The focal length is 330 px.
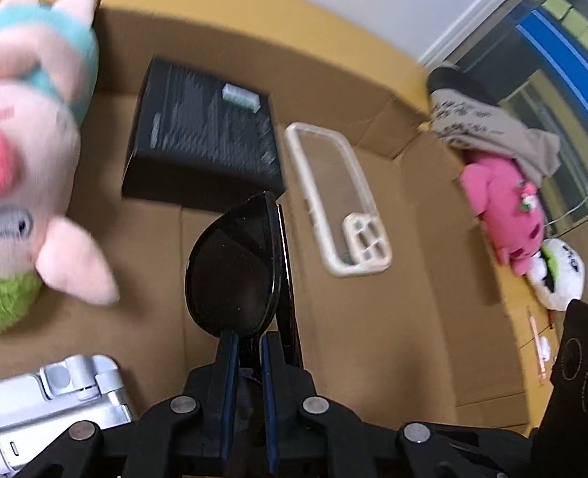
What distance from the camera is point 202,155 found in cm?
18.2

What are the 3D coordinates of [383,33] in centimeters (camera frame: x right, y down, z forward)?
(26.0, -55.0, 74.3)

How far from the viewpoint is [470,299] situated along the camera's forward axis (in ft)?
0.949

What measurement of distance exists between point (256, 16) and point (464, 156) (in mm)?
472

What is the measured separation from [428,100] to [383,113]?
0.432 meters

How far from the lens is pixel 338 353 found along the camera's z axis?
0.746 feet

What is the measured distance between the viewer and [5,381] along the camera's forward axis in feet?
0.317

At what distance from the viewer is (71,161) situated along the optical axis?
0.113m

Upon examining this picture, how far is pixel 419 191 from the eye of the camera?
1.157ft

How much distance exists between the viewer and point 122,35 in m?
0.184

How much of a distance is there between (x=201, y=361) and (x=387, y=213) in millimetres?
241

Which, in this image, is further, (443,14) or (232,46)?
(443,14)

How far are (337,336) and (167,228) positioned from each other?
0.466ft

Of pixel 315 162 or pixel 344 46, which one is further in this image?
pixel 344 46

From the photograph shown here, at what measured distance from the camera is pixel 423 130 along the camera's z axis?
35.4 cm

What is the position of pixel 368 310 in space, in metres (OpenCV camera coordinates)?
(0.062, 0.058, 0.262)

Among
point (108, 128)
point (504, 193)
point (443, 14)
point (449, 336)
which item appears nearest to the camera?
point (108, 128)
